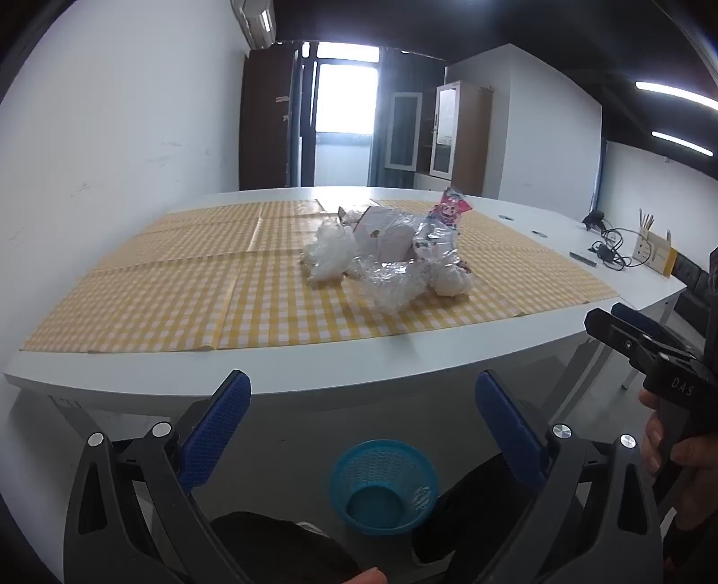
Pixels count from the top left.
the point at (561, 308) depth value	35.0 centimetres
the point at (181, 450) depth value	6.2 centimetres
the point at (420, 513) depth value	50.8 centimetres
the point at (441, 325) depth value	29.8 centimetres
